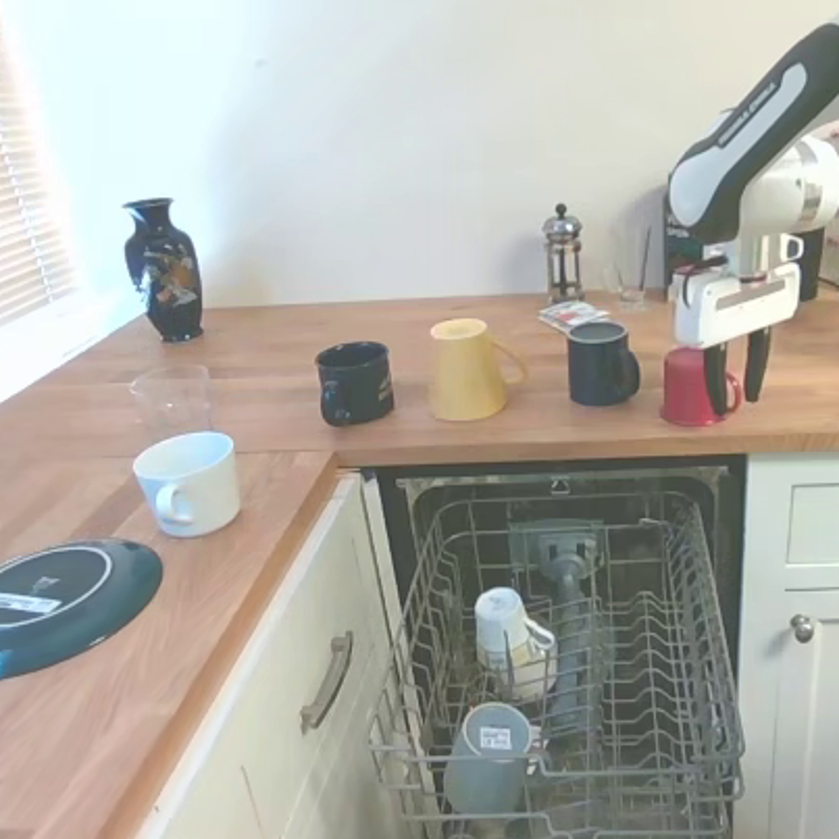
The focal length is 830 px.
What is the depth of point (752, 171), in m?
0.74
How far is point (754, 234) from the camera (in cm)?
82.5
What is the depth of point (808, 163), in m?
0.81
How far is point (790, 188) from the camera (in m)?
0.80
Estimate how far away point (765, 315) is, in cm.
98.7
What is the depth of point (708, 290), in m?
0.91
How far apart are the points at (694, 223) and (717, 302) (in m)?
0.14
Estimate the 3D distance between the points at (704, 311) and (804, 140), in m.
0.20
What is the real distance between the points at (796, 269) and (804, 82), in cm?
36.3
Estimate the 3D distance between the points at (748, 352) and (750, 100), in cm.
37.4
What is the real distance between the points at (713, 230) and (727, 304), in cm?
15.7
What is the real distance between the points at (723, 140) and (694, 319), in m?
0.22
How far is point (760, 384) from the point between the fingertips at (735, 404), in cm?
4.2
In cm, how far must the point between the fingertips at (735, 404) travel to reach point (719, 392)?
4.9
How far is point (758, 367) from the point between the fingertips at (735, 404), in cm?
5.4
